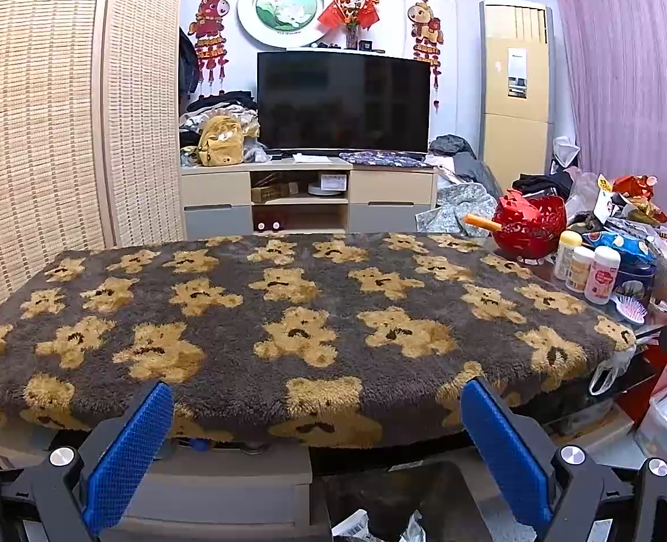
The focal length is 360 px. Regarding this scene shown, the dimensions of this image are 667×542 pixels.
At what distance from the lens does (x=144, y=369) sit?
36.3 cm

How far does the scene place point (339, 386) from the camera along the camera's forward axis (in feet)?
1.194

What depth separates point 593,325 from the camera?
469mm

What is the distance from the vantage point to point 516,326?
0.476m

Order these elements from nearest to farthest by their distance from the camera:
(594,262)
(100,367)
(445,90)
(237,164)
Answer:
(100,367) < (594,262) < (237,164) < (445,90)

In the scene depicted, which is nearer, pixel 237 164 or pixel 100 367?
pixel 100 367

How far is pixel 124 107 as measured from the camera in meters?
0.837

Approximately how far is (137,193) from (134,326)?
0.715 m

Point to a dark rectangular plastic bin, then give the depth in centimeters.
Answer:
[482,531], 32.6 centimeters

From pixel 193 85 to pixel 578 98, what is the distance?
248.0 centimetres

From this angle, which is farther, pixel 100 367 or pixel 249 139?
pixel 249 139

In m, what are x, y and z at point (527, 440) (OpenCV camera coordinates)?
(0.052, 0.044, 0.076)

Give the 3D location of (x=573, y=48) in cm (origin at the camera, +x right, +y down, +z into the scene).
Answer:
(162.5, -150.1, 161.0)

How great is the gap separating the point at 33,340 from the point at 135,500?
0.303m

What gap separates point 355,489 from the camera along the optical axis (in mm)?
439

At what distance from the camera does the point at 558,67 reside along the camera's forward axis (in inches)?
69.40

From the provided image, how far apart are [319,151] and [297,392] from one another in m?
1.927

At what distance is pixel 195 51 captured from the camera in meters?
1.807
